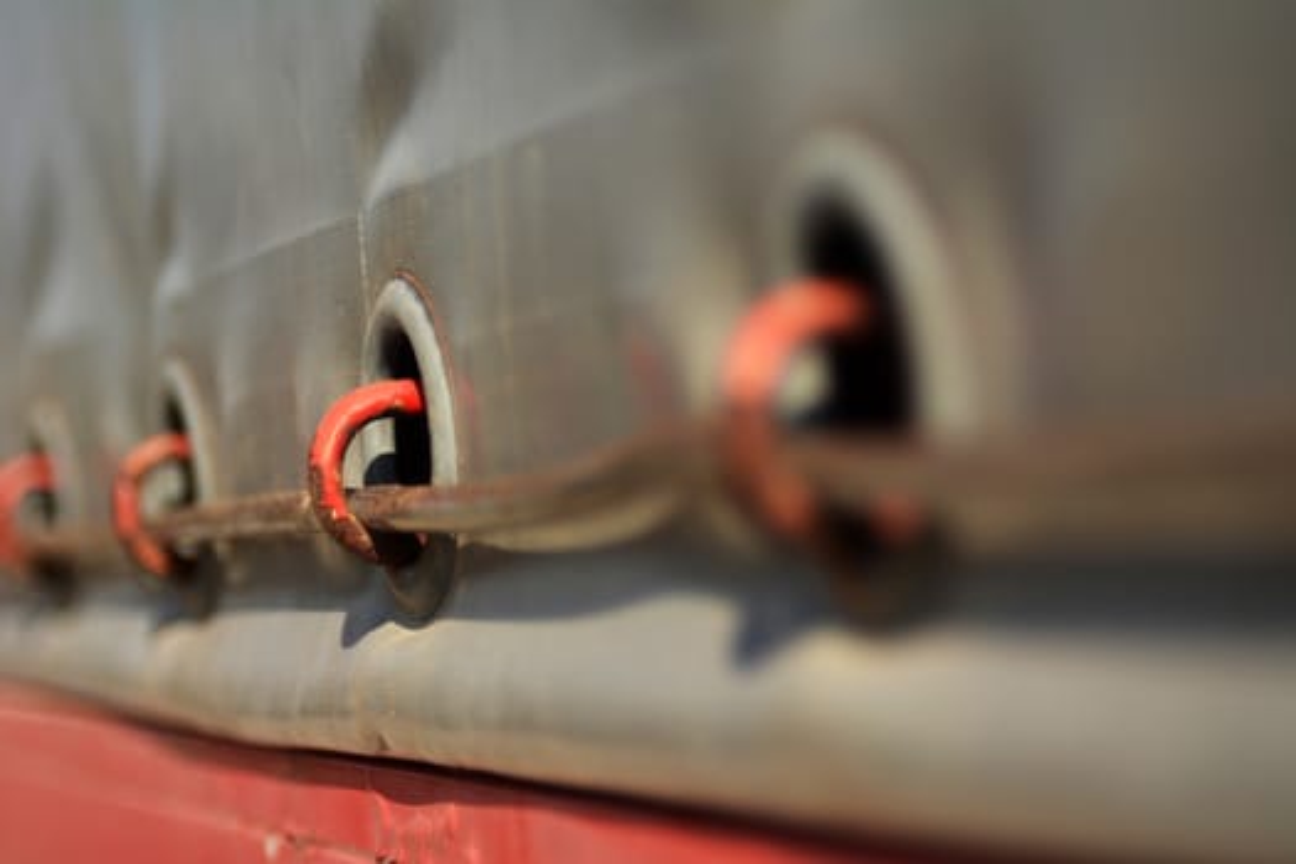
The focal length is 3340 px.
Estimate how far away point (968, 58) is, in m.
0.353
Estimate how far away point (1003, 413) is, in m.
0.349
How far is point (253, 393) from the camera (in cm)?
57.5
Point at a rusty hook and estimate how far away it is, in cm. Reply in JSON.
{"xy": [336, 448], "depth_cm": 49.6}
